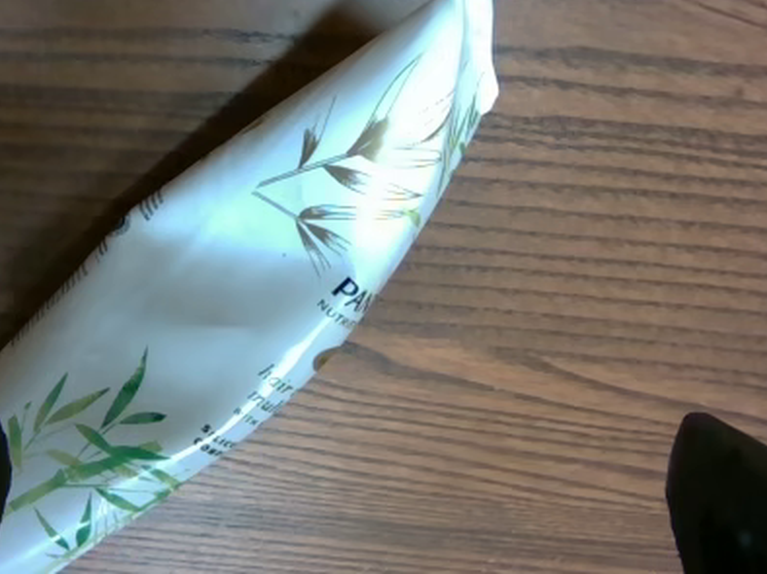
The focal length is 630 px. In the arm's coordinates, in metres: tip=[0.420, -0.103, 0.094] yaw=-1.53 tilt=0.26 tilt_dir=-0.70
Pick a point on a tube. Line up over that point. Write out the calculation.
Tube: at (215, 300)
Where the gripper would land: (284, 317)
Error right in the picture ≈ -0.015 m
Error up in the picture ≈ 0.002 m
Picture right, in the arm's axes = (cos(yaw), sin(yaw)) = (cos(-1.53), sin(-1.53)) = (0.041, -0.999)
Picture up, in the arm's axes = (-sin(yaw), cos(yaw)) = (0.999, 0.041)
Move = error right × picture right + error up × picture up = -0.015 × (0.041, -0.999) + 0.002 × (0.999, 0.041) = (0.001, 0.015) m
Target = tip + move = (0.420, -0.103) + (0.001, 0.015) = (0.421, -0.088) m
Distance to move = √(0.001² + 0.015²) = 0.015 m
Lined up to begin with (within 0.02 m)? 0.015 < 0.02, so yes
